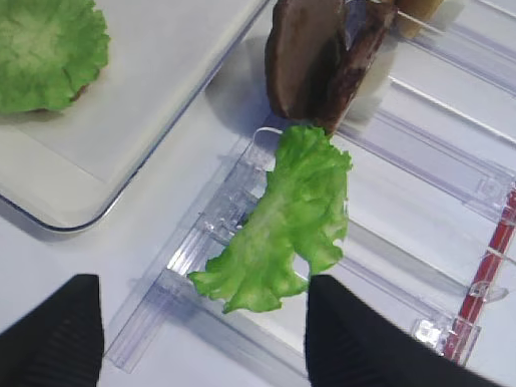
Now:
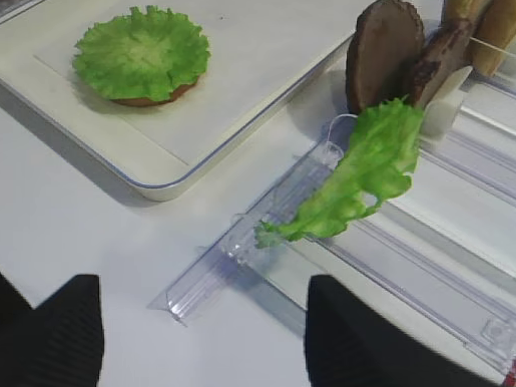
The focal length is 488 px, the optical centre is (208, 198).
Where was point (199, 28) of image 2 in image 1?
[92, 2]
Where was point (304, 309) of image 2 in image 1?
[244, 336]
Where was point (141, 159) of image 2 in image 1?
[51, 182]
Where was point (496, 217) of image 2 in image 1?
[421, 204]
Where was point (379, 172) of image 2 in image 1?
[309, 234]
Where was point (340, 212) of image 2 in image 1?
[273, 282]
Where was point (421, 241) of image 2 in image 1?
[351, 242]
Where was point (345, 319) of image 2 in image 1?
on the gripper
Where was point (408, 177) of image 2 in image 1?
[339, 249]
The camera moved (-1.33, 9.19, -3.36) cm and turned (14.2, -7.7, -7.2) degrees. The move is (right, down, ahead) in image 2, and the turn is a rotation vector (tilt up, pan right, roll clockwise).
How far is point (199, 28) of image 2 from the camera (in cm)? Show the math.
Same point in image 1: (92, 2)
Lens distortion: small
Corrected for the turn = (92, 2) rotated by (-14.2, 7.7, 7.2) degrees = (181, 127)
Disparity in y = 127 - 28 = 99 px
Pixels from centre = 127 - 198 = -71 px
Depth = (focal length * move down - pixels from centre * move ahead) / disparity = (488 * 9.19 - (-71) * (-3.36)) / 99 = (4484.72 - 238.56) / 99 = 4246.16 / 99 = 42.9 cm
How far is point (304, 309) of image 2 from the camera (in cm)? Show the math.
Same point in image 1: (244, 336)
Lens distortion: small
Corrected for the turn = (244, 336) rotated by (-14.2, 7.7, 7.2) degrees = (291, 492)
Disparity in y = 492 - 309 = 183 px
Pixels from centre = 492 - 198 = 294 px
Depth = (focal length * move down - pixels from centre * move ahead) / disparity = (488 * 9.19 - 294 * (-3.36)) / 183 = (4484.72 - (-987.84)) / 183 = 5472.56 / 183 = 29.9 cm
